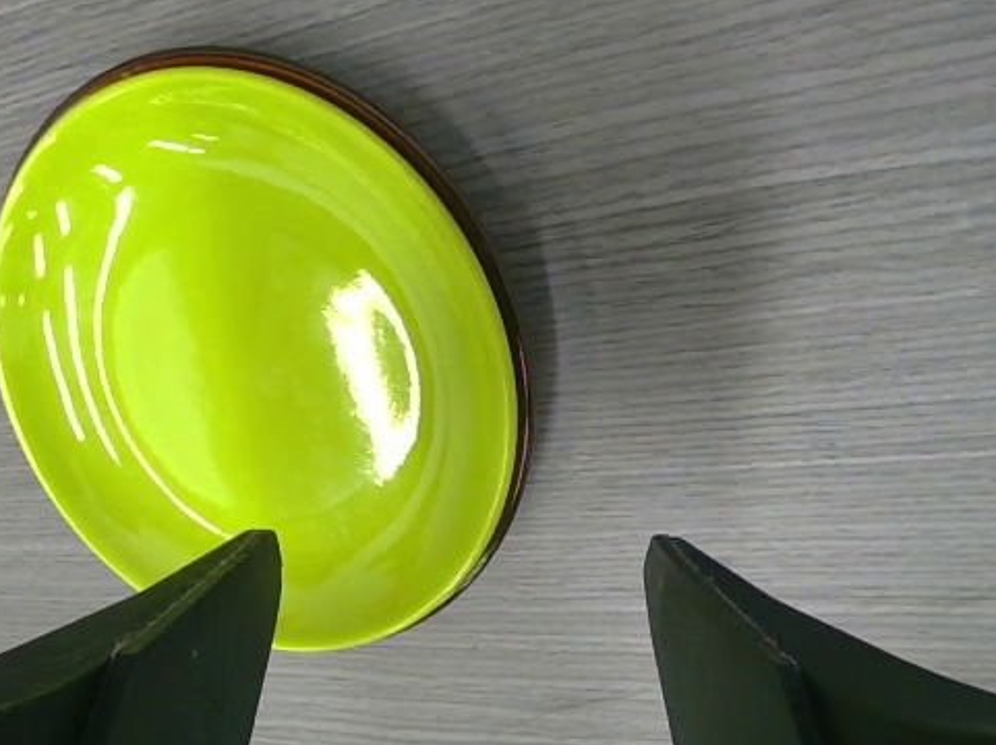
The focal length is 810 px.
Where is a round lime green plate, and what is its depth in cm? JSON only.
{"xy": [230, 348], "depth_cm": 21.6}
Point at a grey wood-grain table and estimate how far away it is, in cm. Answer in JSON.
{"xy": [887, 183], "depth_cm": 16.5}
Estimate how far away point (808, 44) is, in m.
0.161
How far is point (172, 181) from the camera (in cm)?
19.6
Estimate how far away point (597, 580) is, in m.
0.220
